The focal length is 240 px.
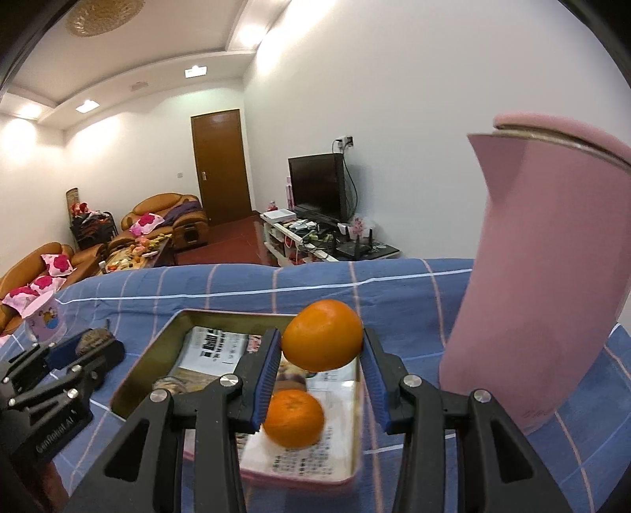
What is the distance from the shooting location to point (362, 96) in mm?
1176

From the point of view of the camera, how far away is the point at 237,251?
2890 mm

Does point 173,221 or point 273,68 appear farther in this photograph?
point 173,221

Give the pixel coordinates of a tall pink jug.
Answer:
(544, 276)

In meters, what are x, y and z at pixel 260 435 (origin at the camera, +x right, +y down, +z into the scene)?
(-0.046, 0.131, 0.157)

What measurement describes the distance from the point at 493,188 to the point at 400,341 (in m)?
0.178

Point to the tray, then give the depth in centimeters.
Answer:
(146,355), 18.0 centimeters

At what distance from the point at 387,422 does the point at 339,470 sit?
0.363ft

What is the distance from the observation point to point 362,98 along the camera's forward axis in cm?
118.8

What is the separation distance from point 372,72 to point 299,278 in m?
1.413

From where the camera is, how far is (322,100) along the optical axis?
1.543 meters

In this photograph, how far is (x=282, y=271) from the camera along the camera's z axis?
28.8cm

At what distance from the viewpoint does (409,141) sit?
3.348ft

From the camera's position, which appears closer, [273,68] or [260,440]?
[260,440]

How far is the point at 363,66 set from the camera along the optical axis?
104.9 centimetres

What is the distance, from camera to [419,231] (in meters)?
1.157

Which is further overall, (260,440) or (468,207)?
(468,207)

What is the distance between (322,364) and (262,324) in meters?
0.146

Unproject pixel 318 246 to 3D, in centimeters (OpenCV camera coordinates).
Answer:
(0.1, -14.5, 142.5)
